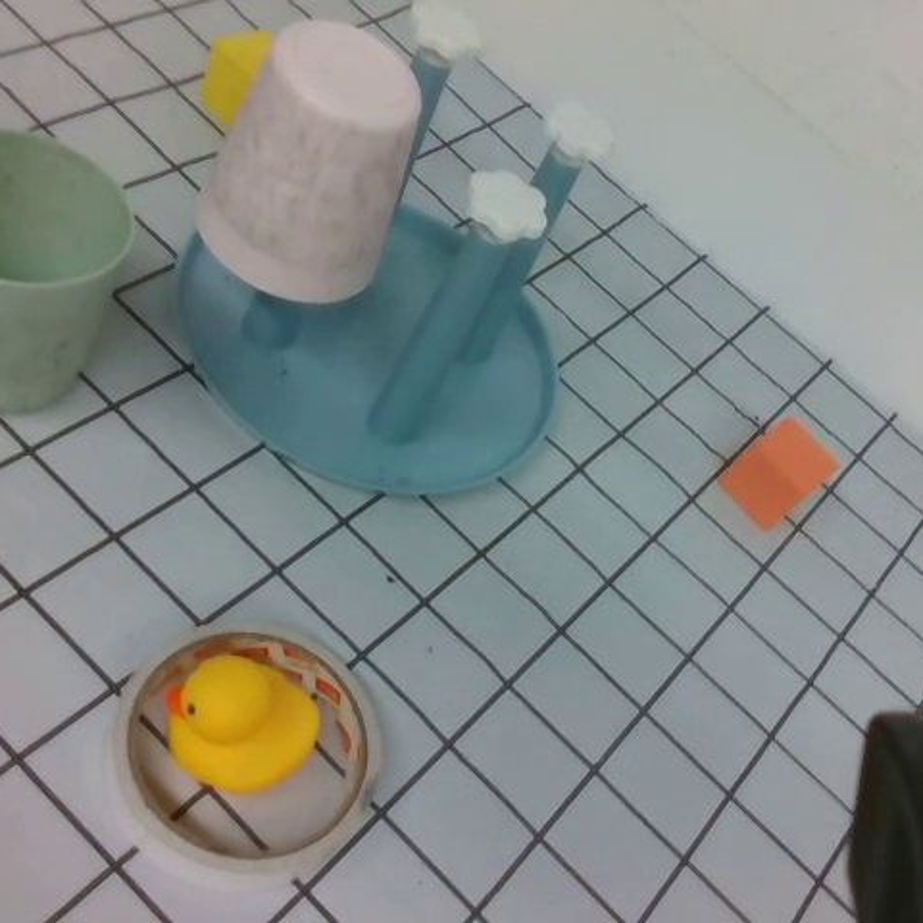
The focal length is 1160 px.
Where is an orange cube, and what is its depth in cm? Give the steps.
Pixel: (775, 472)
Endpoints: (740, 506), (814, 439)
Size in pixels = √((814 − 740)² + (506 − 439)²) = 100 px
True size ≈ 4.8 cm
Depth = focal length × true size / size in pixels = 1160 × 4.8 / 100 = 55.7 cm
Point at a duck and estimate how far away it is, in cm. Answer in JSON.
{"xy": [241, 722], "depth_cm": 37.5}
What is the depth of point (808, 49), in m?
0.606
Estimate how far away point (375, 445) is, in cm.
50.8
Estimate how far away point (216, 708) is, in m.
0.373
